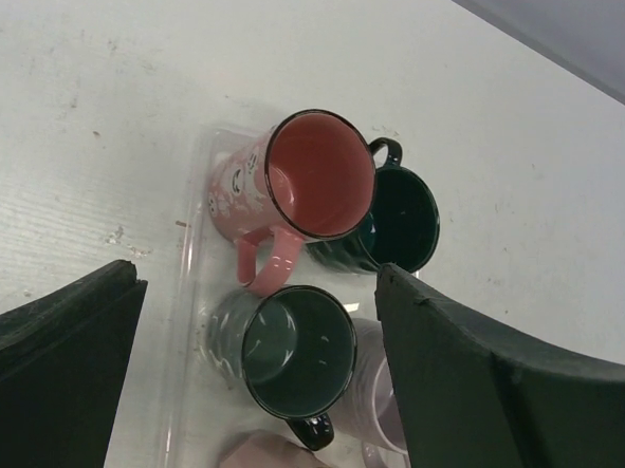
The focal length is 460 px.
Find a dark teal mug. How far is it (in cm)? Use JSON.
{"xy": [393, 238], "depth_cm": 41.5}
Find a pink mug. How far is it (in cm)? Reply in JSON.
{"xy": [291, 187], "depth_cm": 40.9}
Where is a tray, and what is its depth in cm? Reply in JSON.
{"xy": [213, 412], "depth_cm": 36.9}
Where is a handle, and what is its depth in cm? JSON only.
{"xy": [262, 283], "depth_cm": 29.2}
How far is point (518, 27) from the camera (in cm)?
61.9
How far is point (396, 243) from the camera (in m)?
0.41
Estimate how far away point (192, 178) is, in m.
0.39
